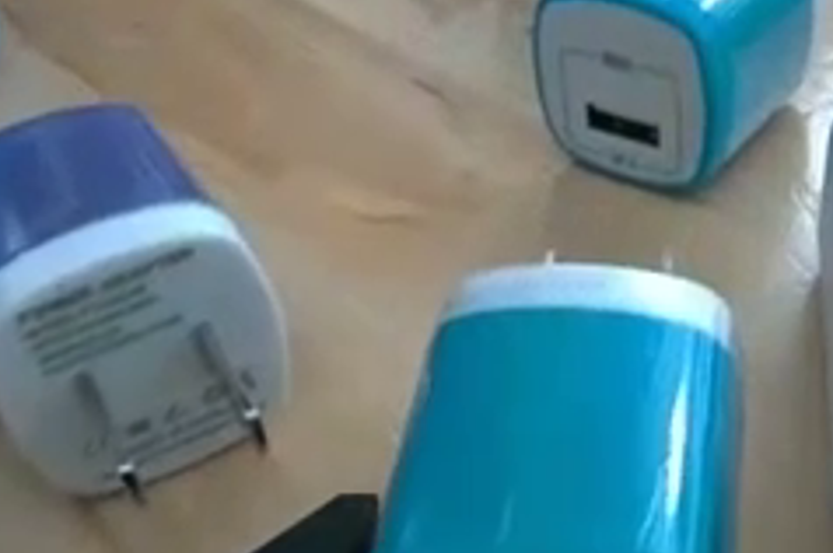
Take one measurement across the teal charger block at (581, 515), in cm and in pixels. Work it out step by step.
Actual span ≈ 2.7 cm
Opposite edges: (386, 507), (732, 522)
Span in the image = sqrt((732 - 386)^2 + (522 - 507)^2) = 346 px
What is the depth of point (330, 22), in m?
0.207
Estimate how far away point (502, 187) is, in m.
0.166
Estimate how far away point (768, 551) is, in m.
0.116
